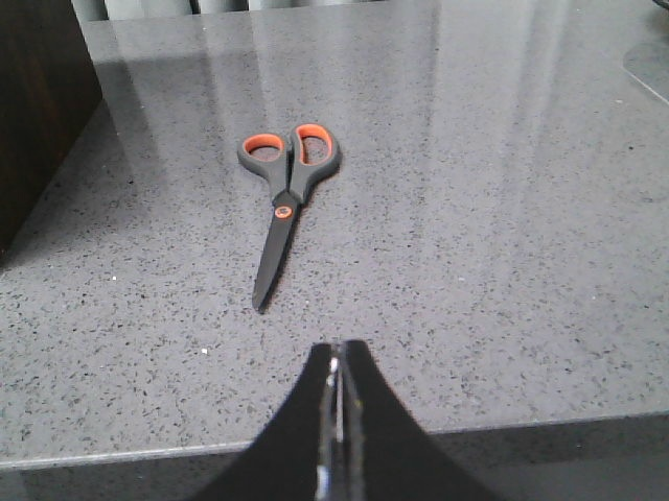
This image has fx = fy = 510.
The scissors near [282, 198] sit 34.7 cm from the camera.
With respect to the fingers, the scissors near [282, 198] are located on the left.
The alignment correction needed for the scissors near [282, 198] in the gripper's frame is 3.5 cm to the left and 2.5 cm down.
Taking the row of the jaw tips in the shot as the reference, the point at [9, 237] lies above it.
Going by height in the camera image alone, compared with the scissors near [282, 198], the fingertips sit lower.
